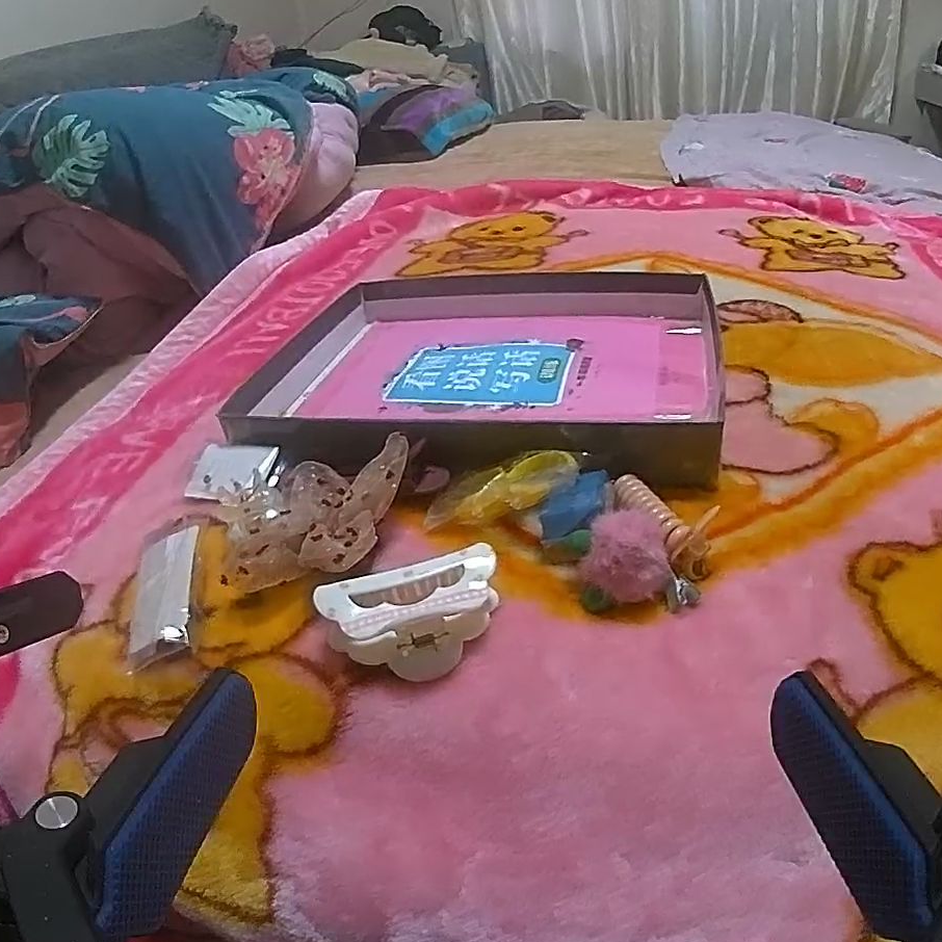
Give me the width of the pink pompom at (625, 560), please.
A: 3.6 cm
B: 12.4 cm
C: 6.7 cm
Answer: A: 3.6 cm
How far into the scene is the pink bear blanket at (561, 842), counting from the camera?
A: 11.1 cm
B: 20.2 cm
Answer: B: 20.2 cm
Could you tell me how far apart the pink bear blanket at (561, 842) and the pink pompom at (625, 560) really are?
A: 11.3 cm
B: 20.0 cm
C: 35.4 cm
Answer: A: 11.3 cm
